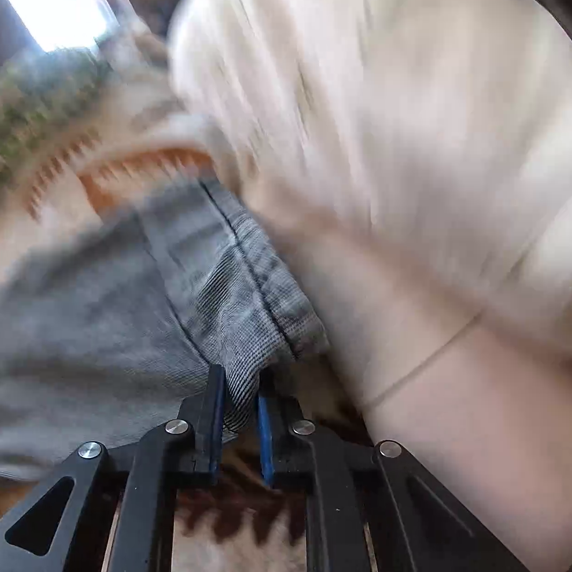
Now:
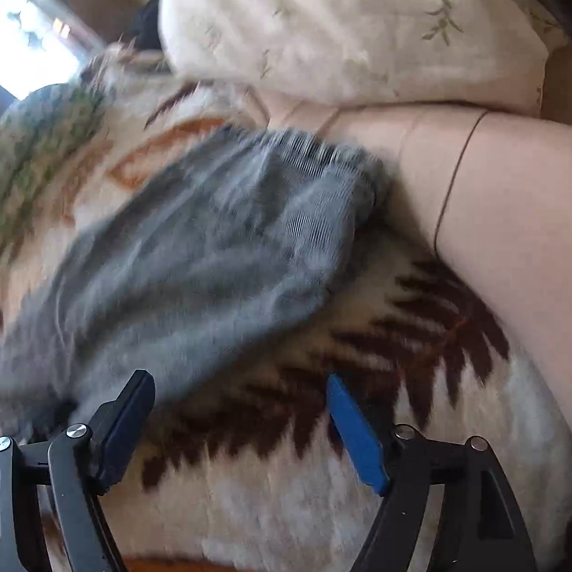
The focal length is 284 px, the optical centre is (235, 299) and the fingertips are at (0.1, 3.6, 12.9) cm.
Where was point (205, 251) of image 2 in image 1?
[143, 342]
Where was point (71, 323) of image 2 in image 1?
[6, 346]
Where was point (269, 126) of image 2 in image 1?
[250, 196]
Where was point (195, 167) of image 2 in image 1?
[158, 227]
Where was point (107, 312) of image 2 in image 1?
[39, 359]
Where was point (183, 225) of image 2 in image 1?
[127, 301]
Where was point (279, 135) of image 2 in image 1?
[246, 229]
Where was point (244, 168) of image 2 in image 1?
[201, 257]
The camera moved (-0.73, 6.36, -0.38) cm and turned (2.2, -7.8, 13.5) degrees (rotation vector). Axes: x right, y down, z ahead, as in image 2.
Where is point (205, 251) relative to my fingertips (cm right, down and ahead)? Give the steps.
Match in image 1: (143, 342)
Lens distortion: small
Without the rotation = (143, 342) rotated by (-2.2, 7.8, -13.5) degrees = (197, 367)
Disparity in y = 367 - 251 = 116 px
Pixels from centre = 367 - 299 = 68 px
Depth = (focal length · move down - pixels from centre · move ahead) / disparity = (284 · 6.36 - 68 · (-0.38)) / 116 = (1806.24 - (-25.84)) / 116 = 1832.08 / 116 = 15.8 cm
Right of the camera = (x - centre x) · depth / focal length = (205 - 235) · 15.8 / 284 = -1.7 cm
Down from the camera = (y - centre y) · depth / focal length = (251 - 299) · 15.8 / 284 = -2.7 cm
Offset = (right, down, depth) - fingertips = (-1.7, -2.7, 15.8) - (0.1, 3.6, 12.9) = (-1.8, -6.3, 2.9) cm
Would closing now pinch that exact spot? no
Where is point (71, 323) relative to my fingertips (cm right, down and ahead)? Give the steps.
Match in image 1: (6, 346)
Lens distortion: too large to triangulate
Depth by eye ≈ 18.3 cm
Right of the camera ≈ -12.1 cm
Down from the camera ≈ 1.7 cm
Offset = (right, down, depth) - fingertips = (-12.1, 1.7, 18.3) - (0.1, 3.6, 12.9) = (-12.2, -1.9, 5.4) cm
Would closing now pinch that exact spot? no
